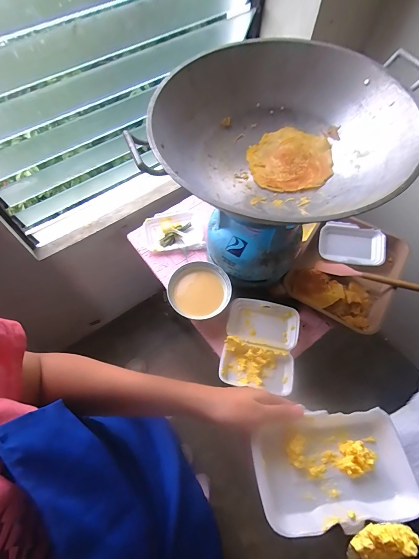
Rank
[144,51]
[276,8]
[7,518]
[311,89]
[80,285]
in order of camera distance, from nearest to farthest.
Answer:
[7,518]
[311,89]
[144,51]
[276,8]
[80,285]

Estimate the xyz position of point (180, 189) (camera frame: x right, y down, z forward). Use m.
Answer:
(-0.110, -0.325, 1.066)

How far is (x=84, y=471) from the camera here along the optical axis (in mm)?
238

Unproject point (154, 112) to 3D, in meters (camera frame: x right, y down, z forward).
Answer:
(-0.101, -0.300, 0.531)

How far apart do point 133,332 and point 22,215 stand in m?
0.793

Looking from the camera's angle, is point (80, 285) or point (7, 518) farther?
point (80, 285)

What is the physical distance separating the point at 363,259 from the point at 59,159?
91.3cm

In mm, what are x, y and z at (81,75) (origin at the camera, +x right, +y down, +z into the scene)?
(-291, -457, 652)

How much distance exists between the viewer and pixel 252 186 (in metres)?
0.595

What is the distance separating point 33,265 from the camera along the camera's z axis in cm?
91.1

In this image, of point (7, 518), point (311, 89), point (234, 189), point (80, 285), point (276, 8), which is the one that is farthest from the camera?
point (80, 285)

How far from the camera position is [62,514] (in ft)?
0.614

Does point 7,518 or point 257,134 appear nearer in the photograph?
point 7,518

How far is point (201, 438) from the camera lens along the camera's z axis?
1.181m

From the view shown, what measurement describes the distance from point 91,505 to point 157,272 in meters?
0.699

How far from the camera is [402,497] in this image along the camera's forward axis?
0.332 m

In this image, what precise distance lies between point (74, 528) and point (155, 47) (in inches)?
37.32

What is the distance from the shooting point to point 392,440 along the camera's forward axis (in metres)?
0.364

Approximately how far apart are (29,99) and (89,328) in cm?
100.8

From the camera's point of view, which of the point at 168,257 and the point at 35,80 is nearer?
the point at 35,80

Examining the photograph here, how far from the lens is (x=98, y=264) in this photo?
1.093 metres

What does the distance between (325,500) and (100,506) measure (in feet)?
0.815

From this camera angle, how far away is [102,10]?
617mm
